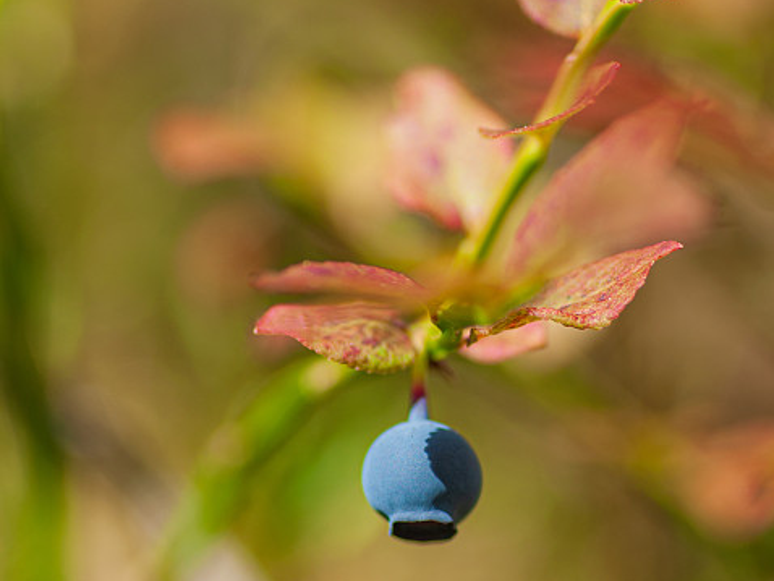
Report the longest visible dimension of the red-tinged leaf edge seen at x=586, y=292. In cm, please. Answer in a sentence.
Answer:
Tip to tip, the red-tinged leaf edge seen at x=586, y=292 measures about 1.4 centimetres.
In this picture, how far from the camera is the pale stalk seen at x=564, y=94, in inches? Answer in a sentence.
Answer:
Seen from the camera, the pale stalk seen at x=564, y=94 lies at a depth of 4.1 inches.
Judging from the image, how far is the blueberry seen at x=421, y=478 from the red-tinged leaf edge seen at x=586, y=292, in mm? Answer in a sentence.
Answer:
The vector from the blueberry seen at x=421, y=478 to the red-tinged leaf edge seen at x=586, y=292 has a length of 16 millimetres.
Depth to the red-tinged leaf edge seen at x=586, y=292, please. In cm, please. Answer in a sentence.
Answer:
The red-tinged leaf edge seen at x=586, y=292 appears at a camera distance of 9.8 centimetres.
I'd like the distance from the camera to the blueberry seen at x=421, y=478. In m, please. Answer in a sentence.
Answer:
The distance between the lens and the blueberry seen at x=421, y=478 is 0.102 metres.
